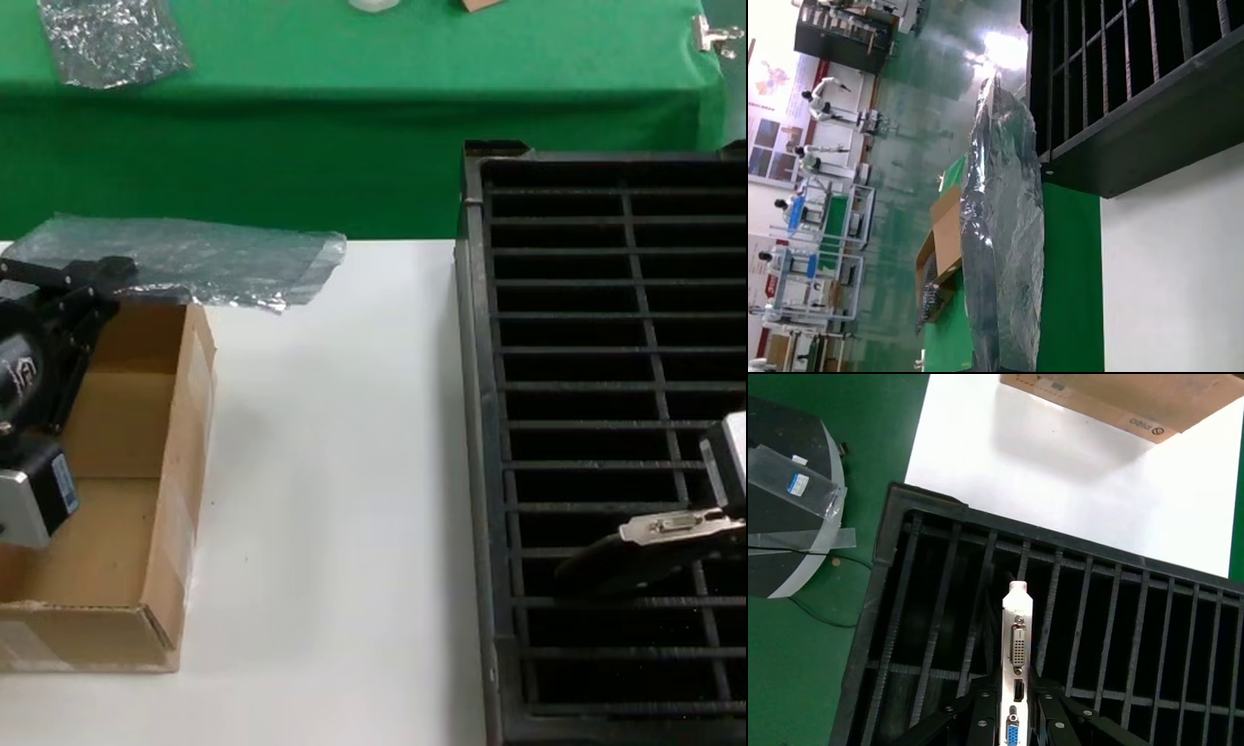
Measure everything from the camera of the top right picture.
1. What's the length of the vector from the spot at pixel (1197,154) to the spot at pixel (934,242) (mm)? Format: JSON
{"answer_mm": 882}
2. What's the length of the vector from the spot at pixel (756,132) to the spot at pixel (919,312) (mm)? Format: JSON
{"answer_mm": 6972}
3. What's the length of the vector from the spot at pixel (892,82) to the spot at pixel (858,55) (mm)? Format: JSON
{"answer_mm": 926}
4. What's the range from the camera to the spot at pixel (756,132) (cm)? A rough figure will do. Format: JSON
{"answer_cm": 707}
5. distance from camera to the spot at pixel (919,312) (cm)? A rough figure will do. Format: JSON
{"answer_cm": 130}
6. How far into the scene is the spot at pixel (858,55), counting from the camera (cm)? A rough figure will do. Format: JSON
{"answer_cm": 769}
